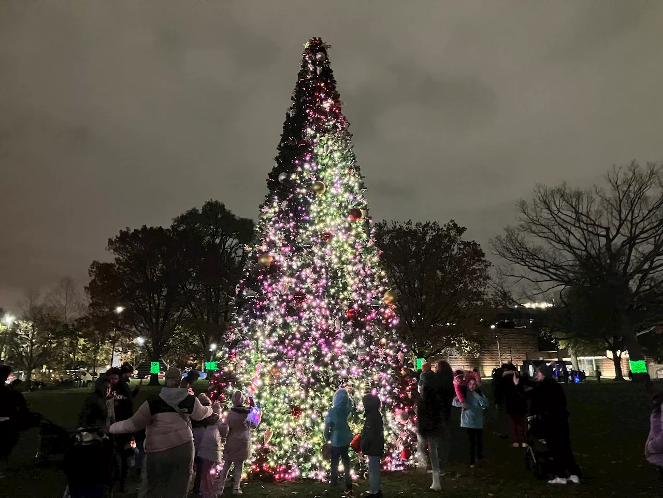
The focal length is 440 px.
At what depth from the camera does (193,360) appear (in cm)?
3238

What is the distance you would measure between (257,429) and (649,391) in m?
6.55

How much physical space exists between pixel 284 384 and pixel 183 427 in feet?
14.7

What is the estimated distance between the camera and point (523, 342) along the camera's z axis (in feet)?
176

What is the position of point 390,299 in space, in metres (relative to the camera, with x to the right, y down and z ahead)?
(1.28, 1.09, 9.49)

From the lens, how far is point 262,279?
9.69m

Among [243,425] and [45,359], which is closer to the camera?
[243,425]

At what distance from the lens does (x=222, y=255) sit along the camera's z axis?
97.0 feet

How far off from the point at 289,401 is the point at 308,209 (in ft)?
13.5

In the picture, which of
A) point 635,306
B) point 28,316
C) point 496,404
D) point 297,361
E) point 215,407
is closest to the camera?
point 215,407

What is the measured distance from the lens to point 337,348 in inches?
349

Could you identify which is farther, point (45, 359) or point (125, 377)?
point (45, 359)

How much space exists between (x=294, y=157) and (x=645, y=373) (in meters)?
25.7

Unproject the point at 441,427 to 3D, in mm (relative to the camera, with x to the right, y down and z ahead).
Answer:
(1840, 2975, 7344)

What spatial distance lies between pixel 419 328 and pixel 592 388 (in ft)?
28.9

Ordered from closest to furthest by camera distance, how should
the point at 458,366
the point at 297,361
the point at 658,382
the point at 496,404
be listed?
the point at 297,361, the point at 496,404, the point at 658,382, the point at 458,366

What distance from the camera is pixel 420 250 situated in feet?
83.4

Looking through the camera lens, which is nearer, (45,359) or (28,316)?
(45,359)

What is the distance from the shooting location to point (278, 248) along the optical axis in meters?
9.74

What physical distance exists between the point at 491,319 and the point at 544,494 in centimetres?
2112

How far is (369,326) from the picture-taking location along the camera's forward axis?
9.19 m

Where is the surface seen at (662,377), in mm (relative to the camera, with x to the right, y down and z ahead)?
(21280, 8236, 28219)

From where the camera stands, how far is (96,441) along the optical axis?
15.0 ft
